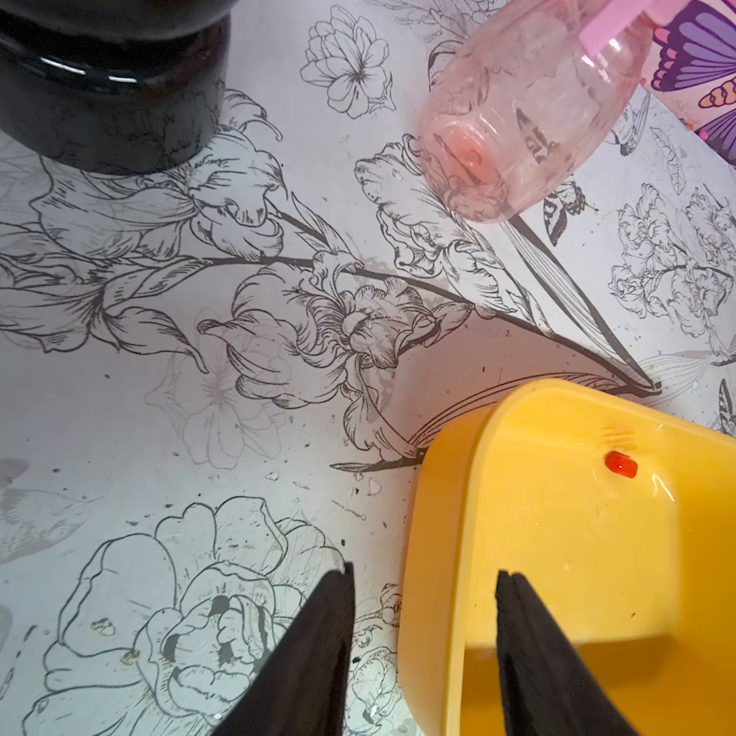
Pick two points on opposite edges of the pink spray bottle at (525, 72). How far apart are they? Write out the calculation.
Physical span ≈ 7.9 cm
Opposite edges: (472, 35), (607, 131)
Span in the image = sqrt((607 - 472)^2 + (131 - 35)^2) = 166 px
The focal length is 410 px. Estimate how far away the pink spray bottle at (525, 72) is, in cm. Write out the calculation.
Depth = focal length * physical span / span in the image = 410 * 7.9 / 166 = 19.5 cm
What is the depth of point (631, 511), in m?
0.282
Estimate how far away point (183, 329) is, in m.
0.171
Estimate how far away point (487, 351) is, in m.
0.247
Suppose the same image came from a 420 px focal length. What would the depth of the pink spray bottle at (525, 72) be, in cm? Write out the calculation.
Depth = focal length * physical span / span in the image = 420 * 7.9 / 166 = 20.0 cm
